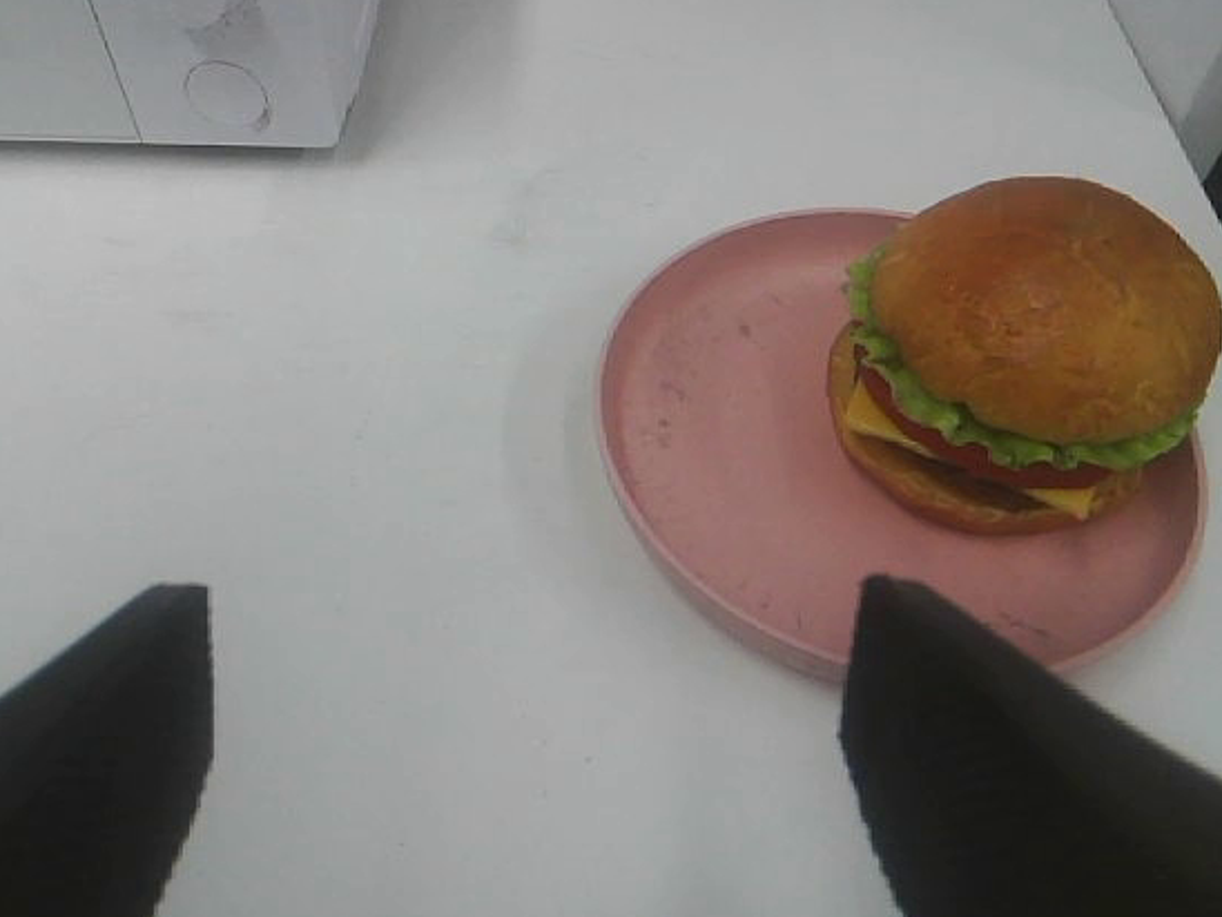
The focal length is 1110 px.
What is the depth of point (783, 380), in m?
0.441
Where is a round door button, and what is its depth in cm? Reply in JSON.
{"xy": [224, 92], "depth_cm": 49.7}
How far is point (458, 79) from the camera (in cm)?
58.0
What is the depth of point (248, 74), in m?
0.489
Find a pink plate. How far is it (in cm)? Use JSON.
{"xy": [734, 480], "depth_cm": 41.1}
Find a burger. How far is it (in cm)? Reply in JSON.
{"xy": [1026, 349], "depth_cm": 33.9}
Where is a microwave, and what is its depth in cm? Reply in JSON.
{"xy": [105, 12], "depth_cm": 46.9}
